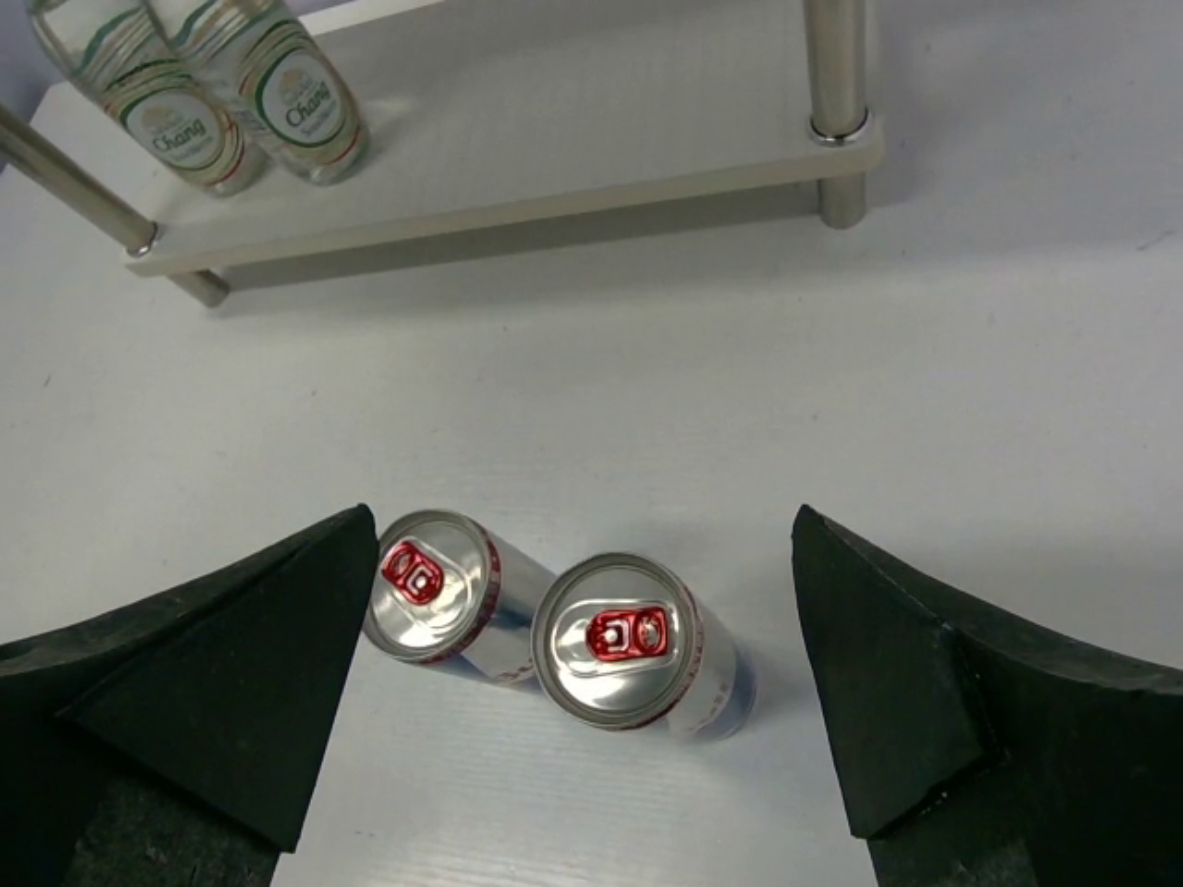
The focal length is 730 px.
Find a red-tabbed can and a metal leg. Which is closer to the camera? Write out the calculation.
Red-tabbed can: at (457, 592), depth ~ 24.0 cm
Metal leg: at (30, 152), depth ~ 42.4 cm
Depths: 24.0 < 42.4
Closer: red-tabbed can
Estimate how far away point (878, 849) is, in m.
0.100
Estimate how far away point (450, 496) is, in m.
0.415
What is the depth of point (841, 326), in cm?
38.2
